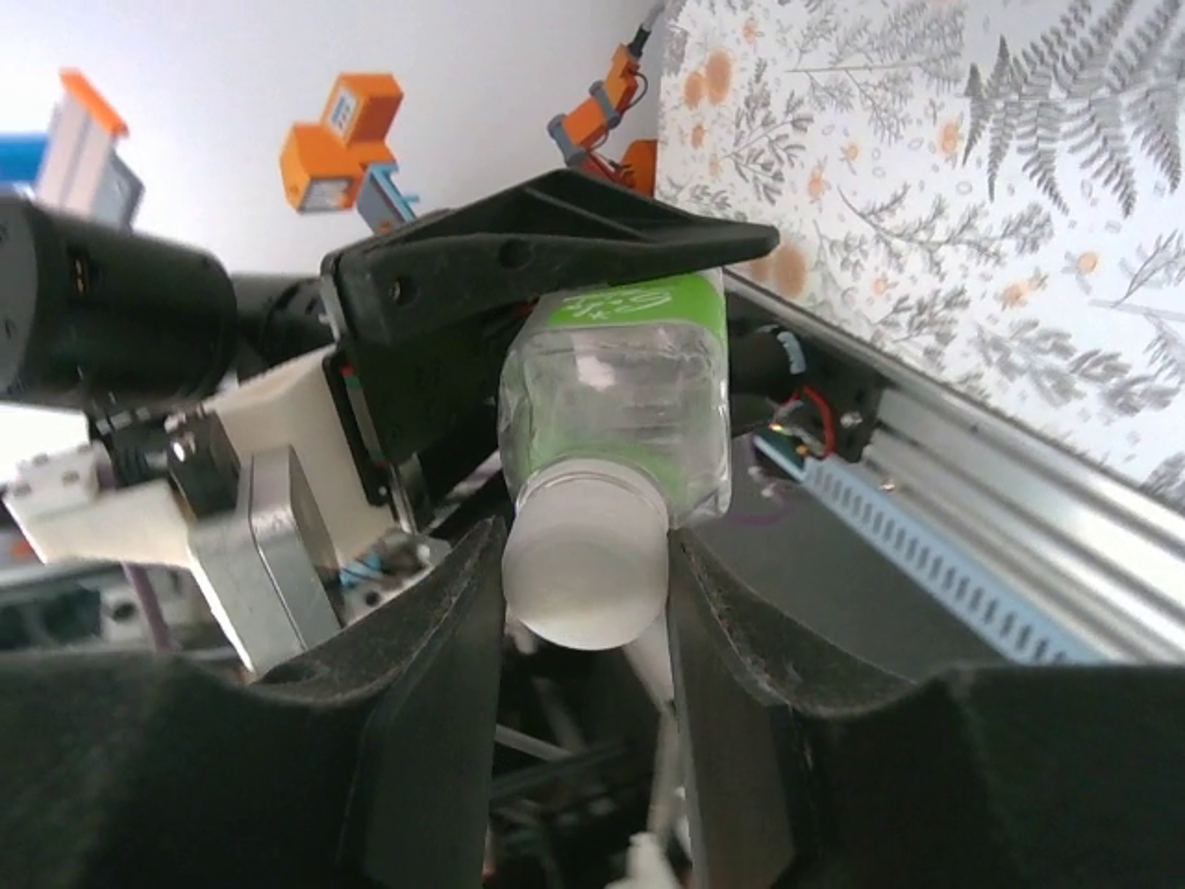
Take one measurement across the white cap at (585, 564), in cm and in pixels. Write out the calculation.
Physical size ≈ 3.7 cm
Endpoints: (585, 460), (585, 649)
Apparent size = 649 − 460 = 189 px
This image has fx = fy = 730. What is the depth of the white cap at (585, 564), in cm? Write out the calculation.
Distance = focal length × physical size ÷ apparent size = 730 × 3.7 ÷ 189 = 14.3 cm
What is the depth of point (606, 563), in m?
0.137
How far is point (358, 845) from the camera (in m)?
0.062
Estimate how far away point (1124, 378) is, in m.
0.336
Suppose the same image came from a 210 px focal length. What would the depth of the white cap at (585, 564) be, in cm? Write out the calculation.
Distance = focal length × physical size ÷ apparent size = 210 × 3.7 ÷ 189 = 4.1 cm
